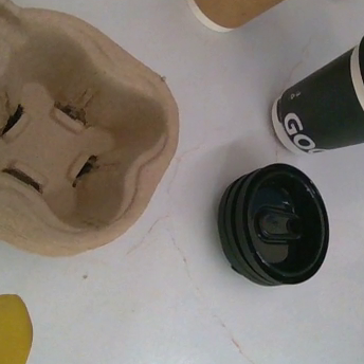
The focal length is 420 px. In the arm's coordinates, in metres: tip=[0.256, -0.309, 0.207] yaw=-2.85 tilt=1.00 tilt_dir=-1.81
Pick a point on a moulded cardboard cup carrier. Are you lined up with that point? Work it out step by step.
Moulded cardboard cup carrier: at (27, 141)
Spot straight below the gripper: (32, 319)
Gap right in the picture: about -0.025 m
Gap up in the picture: about 0.088 m
Picture right, in the arm's axes = (cos(yaw), sin(yaw)) = (cos(-2.85), sin(-2.85)) = (-0.958, -0.287)
Picture up, in the arm's axes = (-sin(yaw), cos(yaw)) = (0.287, -0.958)
Move = gap right * picture right + gap up * picture up = -0.025 * (-0.958, -0.287) + 0.088 * (0.287, -0.958) = (0.049, -0.077) m
Target = tip + move = (0.256, -0.309) + (0.049, -0.077) = (0.305, -0.386) m
Length of the move = sqrt(0.049^2 + (-0.077)^2) = 0.091 m
Lined up (within 0.02 m)? 0.091 >= 0.02, so no
